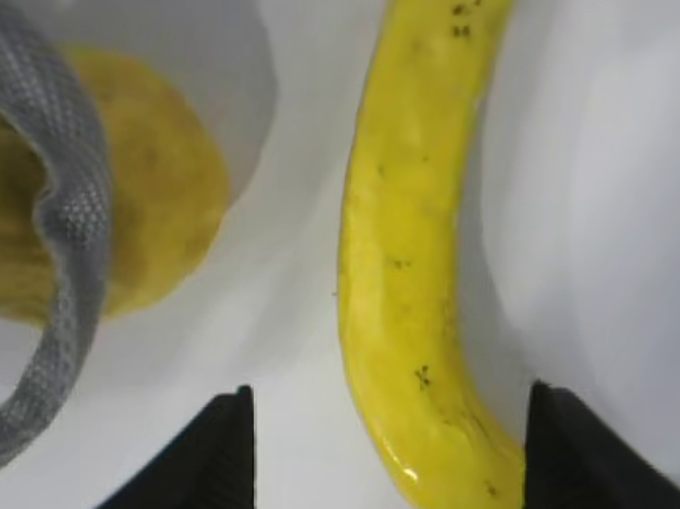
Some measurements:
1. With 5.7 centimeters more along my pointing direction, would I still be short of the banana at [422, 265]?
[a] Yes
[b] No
[a]
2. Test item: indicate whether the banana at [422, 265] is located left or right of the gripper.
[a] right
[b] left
[a]
